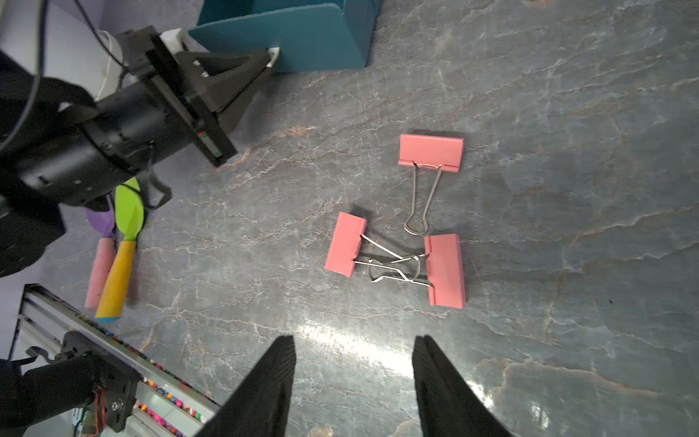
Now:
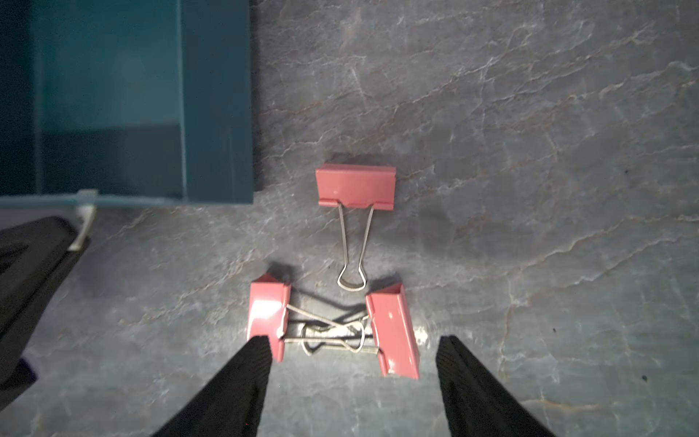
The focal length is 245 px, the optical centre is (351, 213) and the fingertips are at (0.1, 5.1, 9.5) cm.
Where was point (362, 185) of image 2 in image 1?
[435, 150]
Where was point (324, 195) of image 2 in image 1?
[403, 157]
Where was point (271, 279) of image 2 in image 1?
[352, 215]
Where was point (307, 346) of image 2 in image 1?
[370, 276]
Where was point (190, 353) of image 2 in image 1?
[283, 266]
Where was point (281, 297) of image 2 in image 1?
[358, 228]
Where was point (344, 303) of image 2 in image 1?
[406, 245]
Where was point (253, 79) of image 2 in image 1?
[365, 78]
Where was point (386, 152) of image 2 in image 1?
[458, 130]
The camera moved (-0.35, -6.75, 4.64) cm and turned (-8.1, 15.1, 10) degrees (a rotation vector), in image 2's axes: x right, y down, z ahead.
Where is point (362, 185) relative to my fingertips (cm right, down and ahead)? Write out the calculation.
Same point in image 1: (435, 150)
Lens distortion: small
With the camera's turn undone = (435, 150) rotated by (8.1, -15.1, -10) degrees = (355, 107)
Shift in y = 107 - 185 = -78 px
Pixels from centre = 107 - 213 = -106 px
Depth = (focal length × move down - pixels from centre × move ahead) / shift = (245 × (-6.75) - (-106) × 4.64) / (-78) = (-1653.75 - (-491.84)) / (-78) = -1161.91 / (-78) = 14.9 cm
Right of the camera ≈ 0.7 cm
Down from the camera ≈ -1.5 cm
From the fingertips = (right, down, depth) - fingertips = (0.7, -1.5, 14.9) - (0.1, 5.1, 9.5) = (0.6, -6.6, 5.4) cm
Between the fingers? no
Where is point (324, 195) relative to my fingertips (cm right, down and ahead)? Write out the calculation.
Same point in image 1: (403, 157)
Lens distortion: small
With the camera's turn undone = (403, 157) rotated by (8.1, -15.1, -10) degrees = (325, 117)
Shift in y = 117 - 195 = -78 px
Pixels from centre = 117 - 213 = -96 px
Depth = (focal length × move down - pixels from centre × move ahead) / shift = (245 × (-6.75) - (-96) × 4.64) / (-78) = (-1653.75 - (-445.44)) / (-78) = -1208.31 / (-78) = 15.5 cm
Right of the camera = (x - centre x) × depth / focal length = (324 - 351) × 15.5 / 245 = -1.7 cm
Down from the camera = (y - centre y) × depth / focal length = (195 - 213) × 15.5 / 245 = -1.1 cm
From the fingertips = (right, down, depth) - fingertips = (-1.7, -1.1, 15.5) - (0.1, 5.1, 9.5) = (-1.8, -6.2, 6.0) cm
Between the fingers? no
